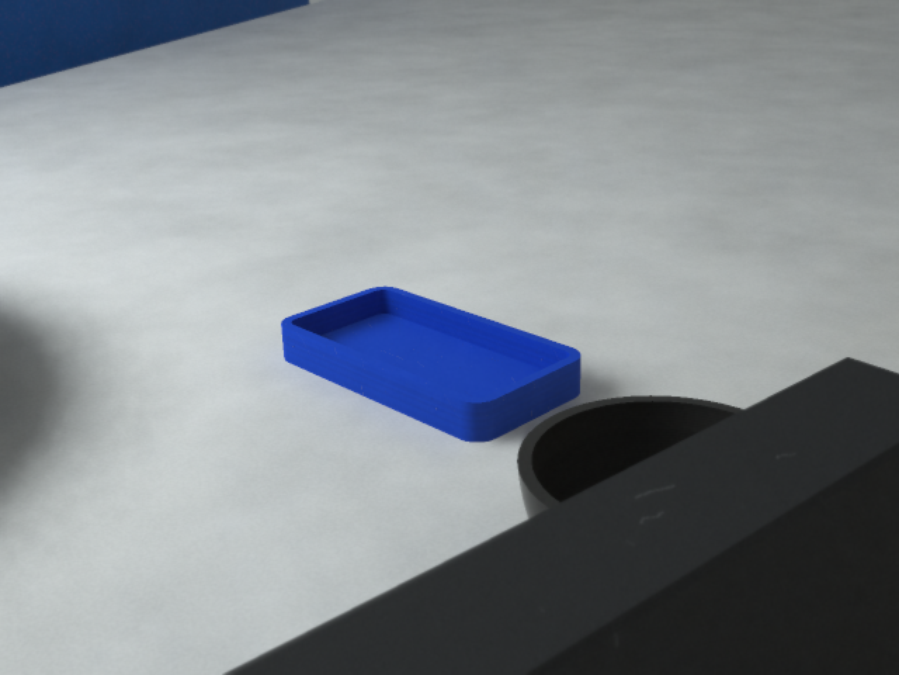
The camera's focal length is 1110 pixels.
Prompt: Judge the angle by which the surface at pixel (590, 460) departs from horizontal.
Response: 75°

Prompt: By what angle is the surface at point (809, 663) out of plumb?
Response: 0°

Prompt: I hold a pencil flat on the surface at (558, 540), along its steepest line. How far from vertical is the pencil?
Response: 90°

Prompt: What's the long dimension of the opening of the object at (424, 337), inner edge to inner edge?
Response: 7.7 centimetres

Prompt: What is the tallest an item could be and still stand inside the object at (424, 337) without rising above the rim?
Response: 0.8 centimetres

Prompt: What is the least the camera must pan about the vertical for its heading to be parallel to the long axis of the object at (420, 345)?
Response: 44°

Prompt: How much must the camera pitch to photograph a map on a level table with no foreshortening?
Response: 67°

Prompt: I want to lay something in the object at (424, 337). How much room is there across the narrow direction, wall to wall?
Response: 3.8 centimetres

